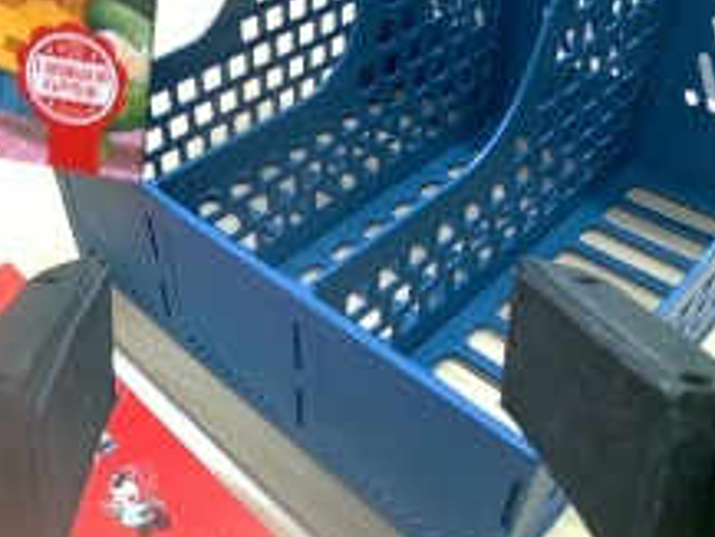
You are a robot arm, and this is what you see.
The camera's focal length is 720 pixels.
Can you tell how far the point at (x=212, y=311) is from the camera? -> 28 centimeters
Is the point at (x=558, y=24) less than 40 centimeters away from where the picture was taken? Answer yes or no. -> yes
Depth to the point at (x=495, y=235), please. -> 33 centimeters
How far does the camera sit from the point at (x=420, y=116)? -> 39 centimeters
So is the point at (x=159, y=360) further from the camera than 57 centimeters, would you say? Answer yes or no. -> no
